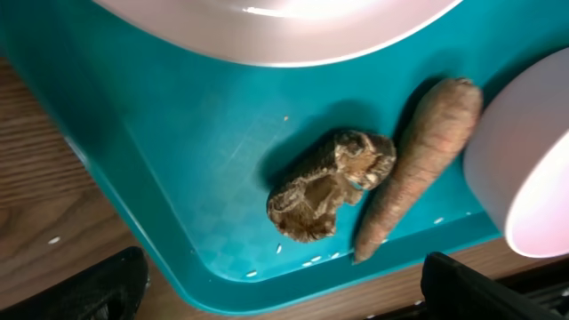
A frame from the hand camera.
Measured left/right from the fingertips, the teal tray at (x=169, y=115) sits 0.049m to the left.
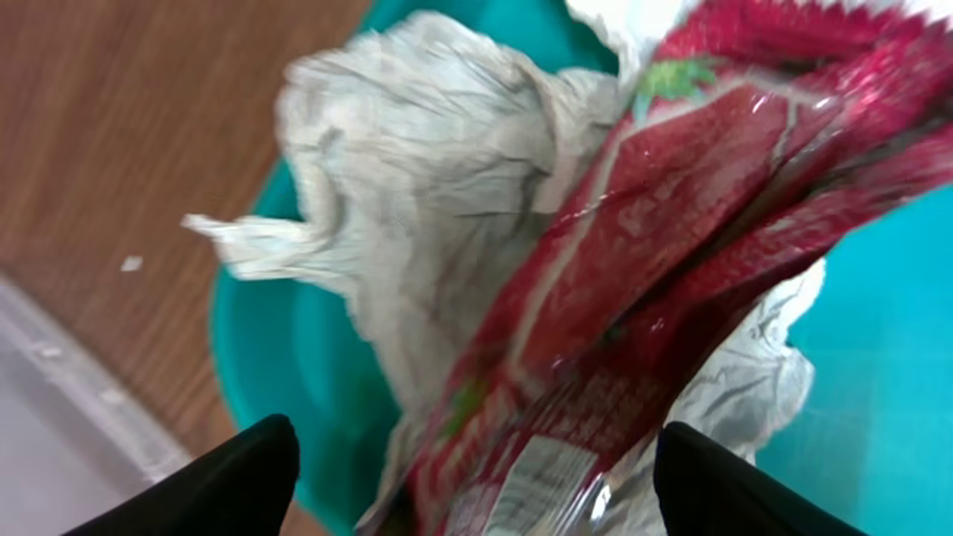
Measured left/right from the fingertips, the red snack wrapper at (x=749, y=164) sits 0.040m to the right.
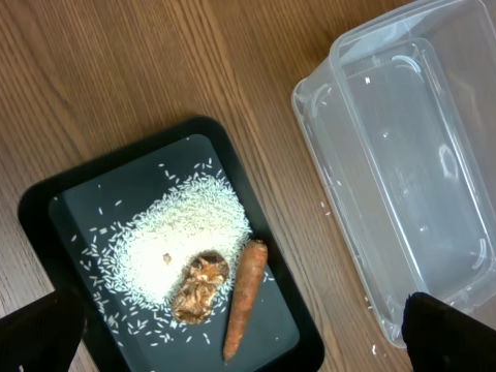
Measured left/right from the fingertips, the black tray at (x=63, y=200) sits 0.168m to the left.
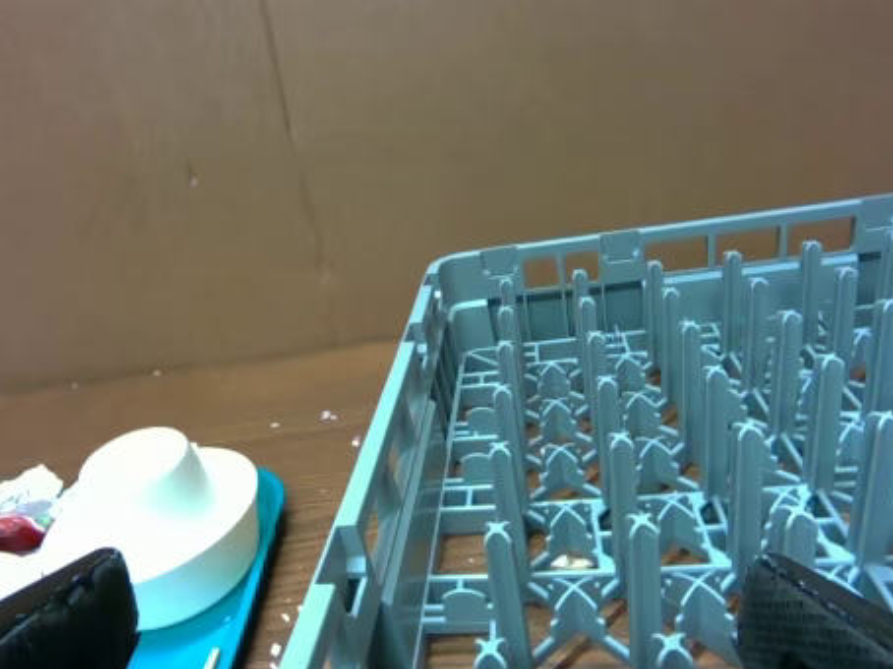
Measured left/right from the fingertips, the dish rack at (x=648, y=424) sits 0.135m to the right.
